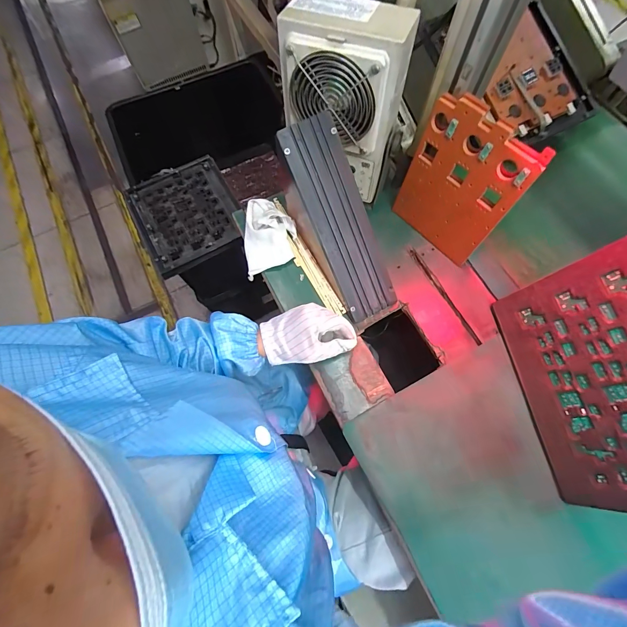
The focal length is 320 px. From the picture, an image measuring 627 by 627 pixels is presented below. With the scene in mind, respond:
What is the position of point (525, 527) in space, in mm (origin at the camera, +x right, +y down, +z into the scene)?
(257, 260, 390)

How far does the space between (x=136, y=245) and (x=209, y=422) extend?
5.006 ft

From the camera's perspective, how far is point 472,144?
0.399 m

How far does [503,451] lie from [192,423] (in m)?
0.397

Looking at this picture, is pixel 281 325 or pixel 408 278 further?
pixel 408 278

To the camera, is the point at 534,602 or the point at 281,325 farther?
the point at 281,325

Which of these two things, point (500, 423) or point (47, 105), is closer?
point (500, 423)

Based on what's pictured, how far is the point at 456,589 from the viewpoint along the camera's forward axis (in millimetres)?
369

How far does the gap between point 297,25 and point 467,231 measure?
13.23 inches

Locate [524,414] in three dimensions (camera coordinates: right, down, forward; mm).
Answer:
(284, 136, 432)

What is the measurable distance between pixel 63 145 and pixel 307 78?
208.2 centimetres

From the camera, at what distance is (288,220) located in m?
0.523

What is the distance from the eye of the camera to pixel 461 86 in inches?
15.20

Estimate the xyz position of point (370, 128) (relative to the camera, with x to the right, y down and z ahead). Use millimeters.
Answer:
(74, -243, 422)

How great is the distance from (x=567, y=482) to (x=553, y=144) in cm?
57.1

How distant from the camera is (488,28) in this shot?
0.335 meters

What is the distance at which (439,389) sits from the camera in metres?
0.454

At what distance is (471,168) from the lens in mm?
418

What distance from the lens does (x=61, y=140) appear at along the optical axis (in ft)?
5.866

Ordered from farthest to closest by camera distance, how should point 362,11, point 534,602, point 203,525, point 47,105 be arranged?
point 47,105 → point 362,11 → point 534,602 → point 203,525

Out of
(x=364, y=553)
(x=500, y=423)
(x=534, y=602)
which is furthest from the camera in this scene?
(x=364, y=553)

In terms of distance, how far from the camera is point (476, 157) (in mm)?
402

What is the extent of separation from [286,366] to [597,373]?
0.477 meters
